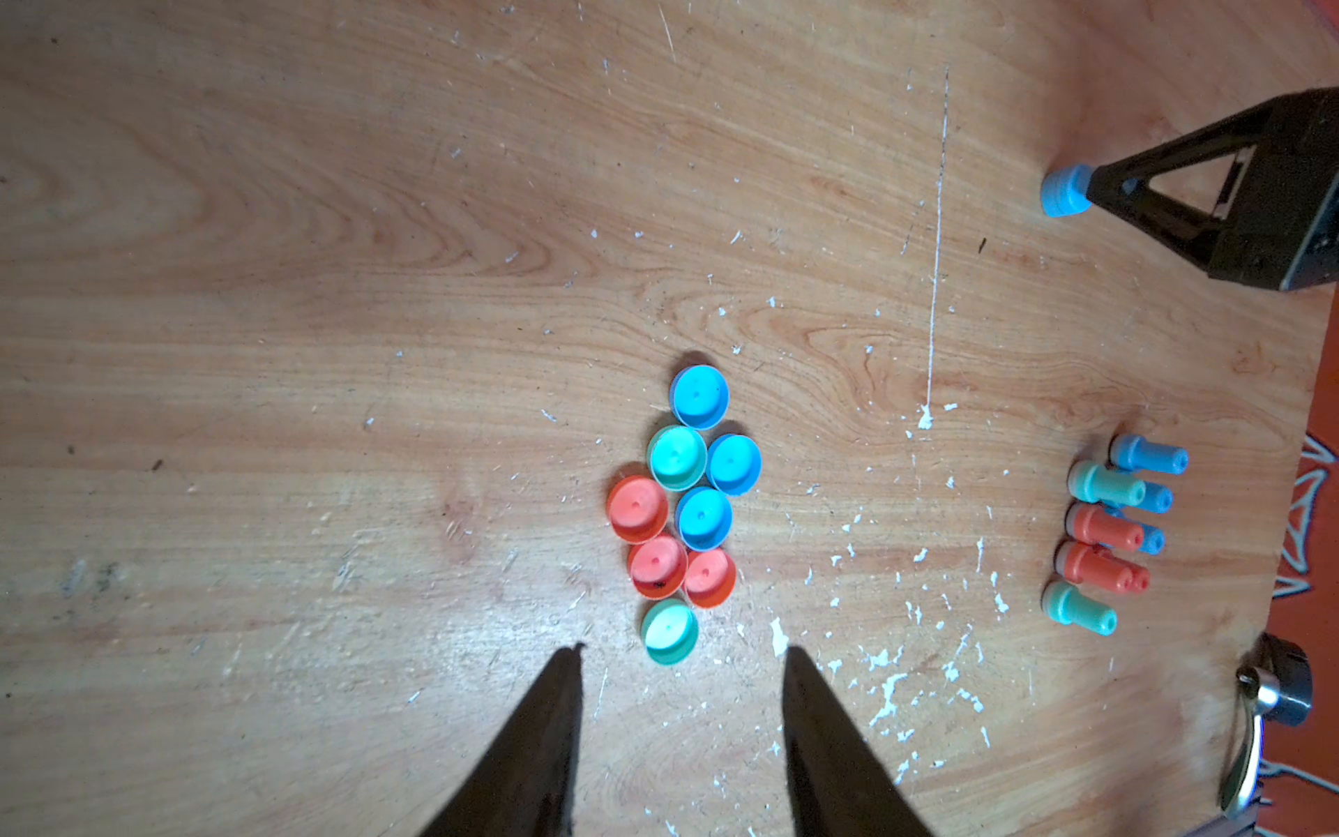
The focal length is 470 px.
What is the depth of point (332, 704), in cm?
16.9
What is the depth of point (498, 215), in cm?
17.4
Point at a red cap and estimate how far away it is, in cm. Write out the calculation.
Pixel: (639, 503)
Endpoints: (623, 480), (652, 537)
Size in pixels = sqrt((652 - 623)^2 + (537 - 480)^2) = 64 px
Physical size: about 2.8 cm
Distance from the camera = focal length * physical size / size in pixels = 470 * 2.8 / 64 = 20.6 cm
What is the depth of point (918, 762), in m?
0.296
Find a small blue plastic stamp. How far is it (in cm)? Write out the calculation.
Pixel: (704, 515)
Endpoints: (693, 489), (715, 547)
Size in pixels = sqrt((715 - 693)^2 + (547 - 489)^2) = 62 px
Physical size: about 2.9 cm
Distance from the camera = focal length * physical size / size in pixels = 470 * 2.9 / 62 = 22.0 cm
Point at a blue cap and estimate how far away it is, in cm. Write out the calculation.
Pixel: (699, 390)
Endpoints: (671, 397), (729, 397)
Size in pixels = 729 - 671 = 58 px
Physical size: about 2.7 cm
Distance from the camera = focal length * physical size / size in pixels = 470 * 2.7 / 58 = 21.9 cm
